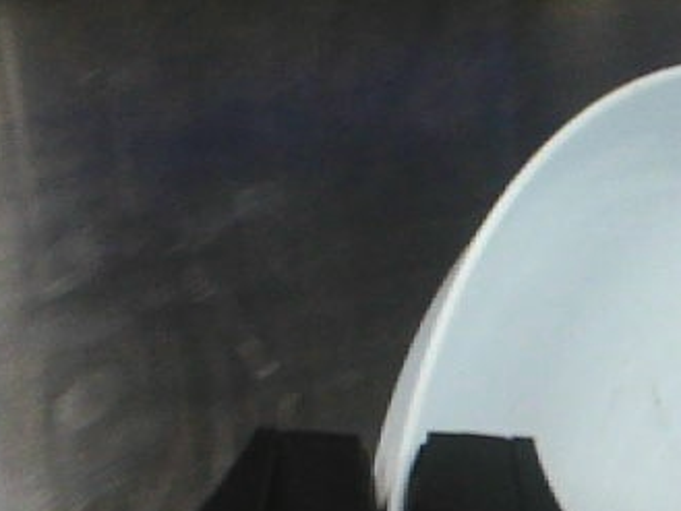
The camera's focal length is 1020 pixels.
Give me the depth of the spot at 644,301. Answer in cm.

16.9cm.

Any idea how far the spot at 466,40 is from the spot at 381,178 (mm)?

56mm.

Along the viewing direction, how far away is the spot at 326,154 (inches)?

11.6in.

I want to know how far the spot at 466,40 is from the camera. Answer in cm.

31.5cm.

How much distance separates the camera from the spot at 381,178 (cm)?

29.3cm.

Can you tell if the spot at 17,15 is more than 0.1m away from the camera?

Yes.

